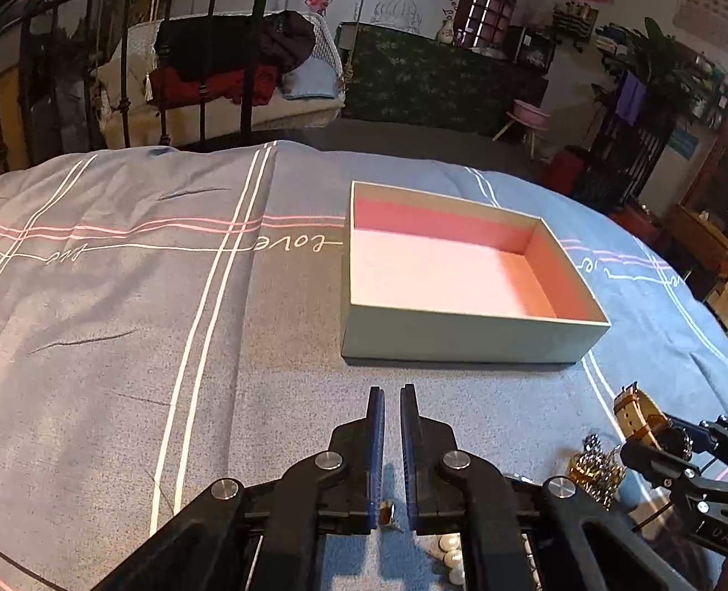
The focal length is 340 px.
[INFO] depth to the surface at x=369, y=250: 29.8 centimeters
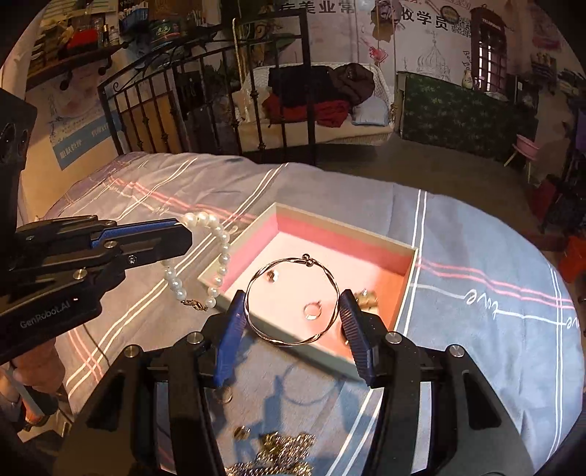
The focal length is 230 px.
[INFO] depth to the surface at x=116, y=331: 21.8 centimeters
